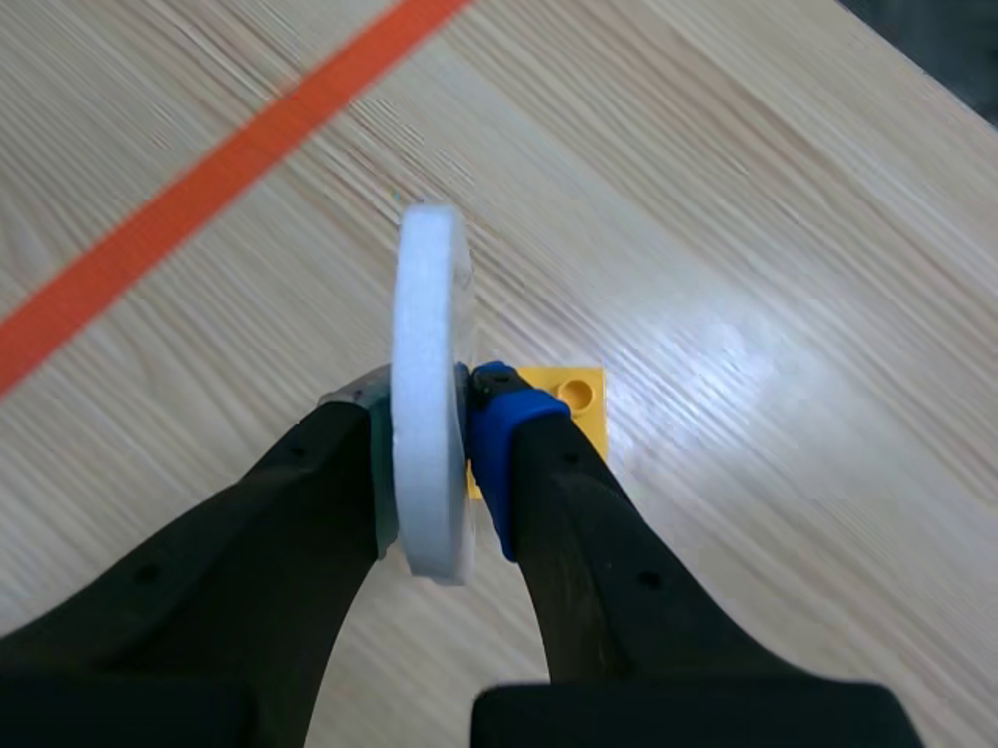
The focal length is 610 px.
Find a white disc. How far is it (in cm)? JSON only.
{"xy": [434, 292], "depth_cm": 9.5}
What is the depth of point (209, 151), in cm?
22.7
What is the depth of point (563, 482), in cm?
8.5
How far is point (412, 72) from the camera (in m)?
0.248
